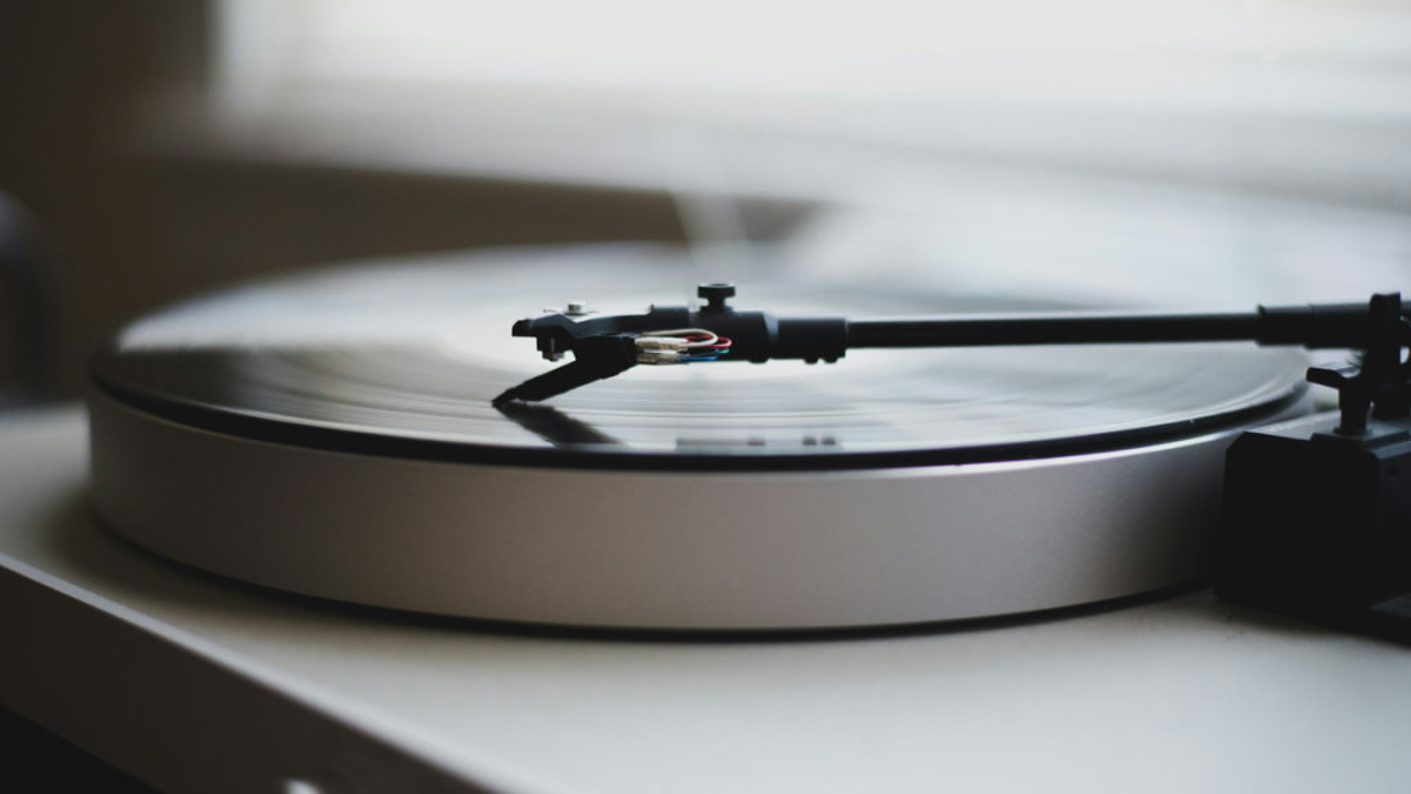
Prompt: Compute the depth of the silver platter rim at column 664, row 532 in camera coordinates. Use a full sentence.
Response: In camera coordinates, the silver platter rim at column 664, row 532 has a depth of 0.454 m.

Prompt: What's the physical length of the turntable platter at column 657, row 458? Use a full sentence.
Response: Lengthwise, the turntable platter at column 657, row 458 comes in at around 0.302 m.

